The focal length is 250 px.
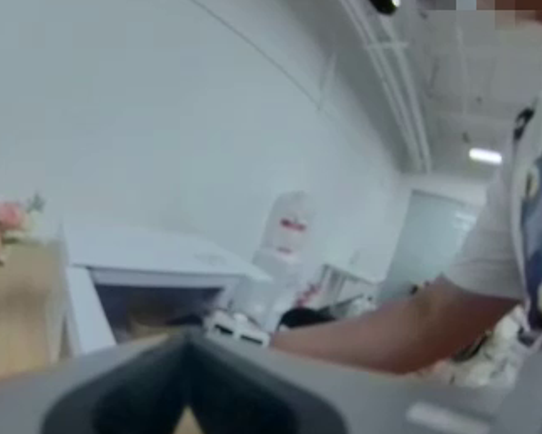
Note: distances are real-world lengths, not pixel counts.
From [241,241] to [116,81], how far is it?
129.0cm

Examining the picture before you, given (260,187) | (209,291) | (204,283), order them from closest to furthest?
(204,283) < (209,291) < (260,187)

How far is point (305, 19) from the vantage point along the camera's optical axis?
184.5 centimetres

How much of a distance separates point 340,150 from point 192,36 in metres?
1.986

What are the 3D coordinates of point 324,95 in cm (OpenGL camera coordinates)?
(51.7, 107.5, -223.9)

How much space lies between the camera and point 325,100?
2.291m

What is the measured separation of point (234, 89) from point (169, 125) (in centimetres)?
51.4

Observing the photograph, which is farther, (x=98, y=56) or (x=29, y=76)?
(x=98, y=56)

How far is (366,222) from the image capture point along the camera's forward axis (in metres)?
3.886

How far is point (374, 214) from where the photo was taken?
13.506ft

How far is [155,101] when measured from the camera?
3.414 ft

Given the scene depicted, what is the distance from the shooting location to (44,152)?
696mm

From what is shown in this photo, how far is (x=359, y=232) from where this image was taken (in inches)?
147.56

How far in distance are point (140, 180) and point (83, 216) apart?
322mm

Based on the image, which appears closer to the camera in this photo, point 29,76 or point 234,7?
point 29,76

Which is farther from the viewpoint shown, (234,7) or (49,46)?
(234,7)

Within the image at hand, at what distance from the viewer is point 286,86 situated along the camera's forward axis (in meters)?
1.815

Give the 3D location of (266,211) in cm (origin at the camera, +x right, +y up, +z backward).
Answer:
(-2.9, 4.4, -195.3)

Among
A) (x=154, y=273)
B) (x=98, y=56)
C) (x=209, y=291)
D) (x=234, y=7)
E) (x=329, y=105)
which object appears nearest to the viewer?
(x=154, y=273)

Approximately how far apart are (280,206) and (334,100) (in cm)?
125.1

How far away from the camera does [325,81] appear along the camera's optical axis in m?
2.237

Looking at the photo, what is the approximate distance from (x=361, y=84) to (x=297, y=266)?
2276 mm

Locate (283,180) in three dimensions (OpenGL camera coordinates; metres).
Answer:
(0.103, 0.281, -2.028)
